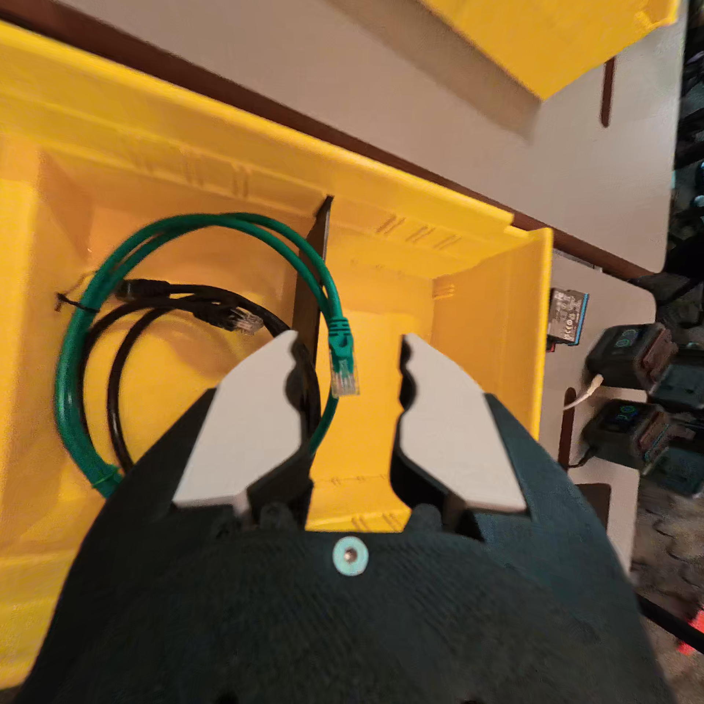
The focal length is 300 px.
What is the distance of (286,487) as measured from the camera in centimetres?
7.2

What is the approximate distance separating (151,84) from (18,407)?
15.4 centimetres

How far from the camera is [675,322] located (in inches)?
71.55

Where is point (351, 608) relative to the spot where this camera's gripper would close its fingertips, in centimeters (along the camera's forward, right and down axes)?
(-10.1, 0.0, 4.6)

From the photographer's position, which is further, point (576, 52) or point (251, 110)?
point (576, 52)

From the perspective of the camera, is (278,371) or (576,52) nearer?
(278,371)

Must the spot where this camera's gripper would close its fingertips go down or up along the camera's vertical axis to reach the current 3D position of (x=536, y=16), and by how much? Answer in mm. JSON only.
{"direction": "up", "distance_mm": 279}

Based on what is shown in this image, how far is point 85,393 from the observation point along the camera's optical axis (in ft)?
0.60

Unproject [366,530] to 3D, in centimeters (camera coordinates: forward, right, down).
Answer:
(18.9, 1.0, 11.4)

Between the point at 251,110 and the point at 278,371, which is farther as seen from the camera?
the point at 251,110

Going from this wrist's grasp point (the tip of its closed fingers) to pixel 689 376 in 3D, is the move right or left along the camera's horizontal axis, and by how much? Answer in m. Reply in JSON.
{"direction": "right", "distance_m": 0.380}

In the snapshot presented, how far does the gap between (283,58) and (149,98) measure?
0.534 feet

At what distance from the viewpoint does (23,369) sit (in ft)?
0.46

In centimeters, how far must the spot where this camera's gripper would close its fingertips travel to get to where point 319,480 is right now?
14.7

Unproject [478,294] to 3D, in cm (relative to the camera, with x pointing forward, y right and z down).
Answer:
(23.7, 10.1, -4.6)

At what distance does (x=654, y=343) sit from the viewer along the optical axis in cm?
33.3

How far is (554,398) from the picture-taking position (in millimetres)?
350

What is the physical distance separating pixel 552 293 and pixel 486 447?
11.62 inches

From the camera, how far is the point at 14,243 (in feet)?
0.44

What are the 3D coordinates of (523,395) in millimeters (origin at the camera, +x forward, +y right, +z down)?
(197, 114, 29)

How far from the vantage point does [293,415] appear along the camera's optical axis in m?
0.08

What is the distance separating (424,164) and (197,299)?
23.0cm

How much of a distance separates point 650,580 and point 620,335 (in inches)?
96.84

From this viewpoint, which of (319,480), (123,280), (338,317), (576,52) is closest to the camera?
(338,317)

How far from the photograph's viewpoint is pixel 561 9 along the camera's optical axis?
0.797 ft

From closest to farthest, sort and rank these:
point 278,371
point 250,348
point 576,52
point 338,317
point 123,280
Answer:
point 278,371, point 338,317, point 123,280, point 250,348, point 576,52

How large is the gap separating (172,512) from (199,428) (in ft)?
0.07
